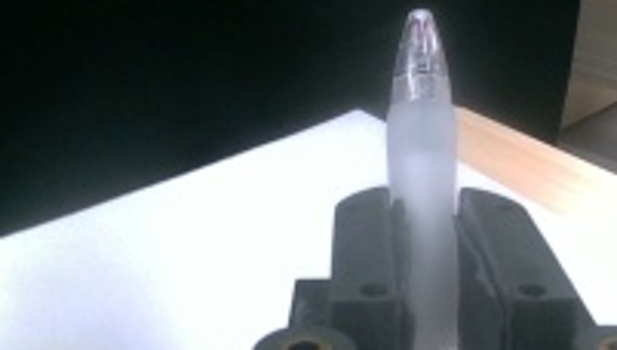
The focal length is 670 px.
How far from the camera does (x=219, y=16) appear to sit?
1011 mm

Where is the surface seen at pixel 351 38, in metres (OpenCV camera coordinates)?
(0.075, -0.230, 1.138)

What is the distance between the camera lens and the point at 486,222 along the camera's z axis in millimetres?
88

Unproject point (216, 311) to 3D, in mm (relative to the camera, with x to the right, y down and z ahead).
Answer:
(-50, 76, 373)

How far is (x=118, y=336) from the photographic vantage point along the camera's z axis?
36.6 centimetres

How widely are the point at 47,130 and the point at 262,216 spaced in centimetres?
59.9

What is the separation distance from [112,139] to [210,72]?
175 mm

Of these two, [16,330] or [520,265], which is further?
[16,330]

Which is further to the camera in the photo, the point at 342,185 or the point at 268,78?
the point at 268,78

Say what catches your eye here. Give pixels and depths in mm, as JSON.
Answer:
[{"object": "frosted pen", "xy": [422, 145], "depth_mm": 91}]

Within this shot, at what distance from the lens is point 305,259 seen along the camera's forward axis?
0.40m

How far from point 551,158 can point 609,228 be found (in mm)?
102

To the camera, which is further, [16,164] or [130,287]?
[16,164]

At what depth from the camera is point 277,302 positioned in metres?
0.37

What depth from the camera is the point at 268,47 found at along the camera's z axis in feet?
3.50

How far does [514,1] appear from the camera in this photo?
1.23 meters

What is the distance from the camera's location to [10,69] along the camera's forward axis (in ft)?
2.95

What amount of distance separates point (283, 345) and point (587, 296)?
12.42 inches
